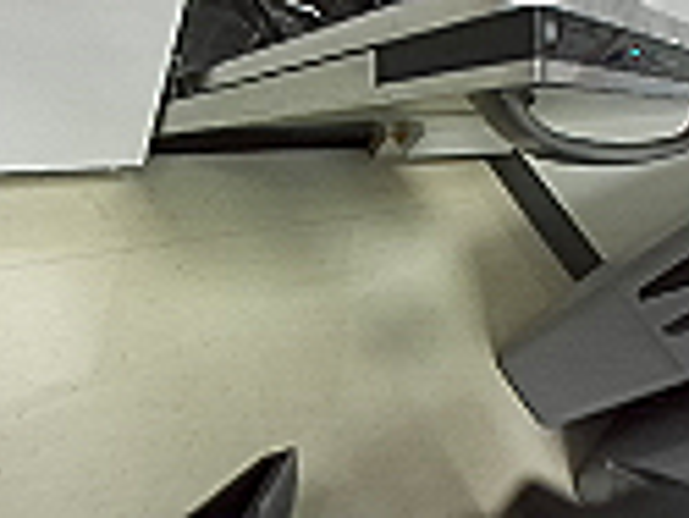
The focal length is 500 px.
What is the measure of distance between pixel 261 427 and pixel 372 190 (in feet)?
2.26

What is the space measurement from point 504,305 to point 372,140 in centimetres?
57.5

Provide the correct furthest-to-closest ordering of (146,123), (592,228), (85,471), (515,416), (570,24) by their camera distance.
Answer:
1. (592,228)
2. (515,416)
3. (146,123)
4. (85,471)
5. (570,24)

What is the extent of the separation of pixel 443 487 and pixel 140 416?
1.779ft

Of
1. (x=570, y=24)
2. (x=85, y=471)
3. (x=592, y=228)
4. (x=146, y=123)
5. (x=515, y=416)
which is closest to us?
(x=570, y=24)

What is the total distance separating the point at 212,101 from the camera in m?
0.83

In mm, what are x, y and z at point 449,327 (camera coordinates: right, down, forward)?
(244, 160, 1151)

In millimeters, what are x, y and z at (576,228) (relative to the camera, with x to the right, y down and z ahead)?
(687, -90, 1451)

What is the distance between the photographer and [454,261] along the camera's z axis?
1.30 m

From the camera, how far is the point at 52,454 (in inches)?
27.32

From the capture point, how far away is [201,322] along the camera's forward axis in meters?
0.88

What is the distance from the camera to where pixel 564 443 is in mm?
1117

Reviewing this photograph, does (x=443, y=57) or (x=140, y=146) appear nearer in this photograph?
(x=443, y=57)

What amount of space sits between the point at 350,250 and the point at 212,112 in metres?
0.44

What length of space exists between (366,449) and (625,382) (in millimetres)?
512

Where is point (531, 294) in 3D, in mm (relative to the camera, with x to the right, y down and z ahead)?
(528, 101, 1384)

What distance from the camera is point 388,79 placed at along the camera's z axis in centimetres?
46.6

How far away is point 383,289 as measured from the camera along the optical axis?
112.0 centimetres

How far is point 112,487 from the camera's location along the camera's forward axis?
699 mm

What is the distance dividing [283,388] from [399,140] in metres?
0.73

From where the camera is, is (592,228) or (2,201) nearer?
(2,201)

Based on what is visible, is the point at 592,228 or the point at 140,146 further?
the point at 592,228

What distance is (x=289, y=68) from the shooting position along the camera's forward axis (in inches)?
25.26
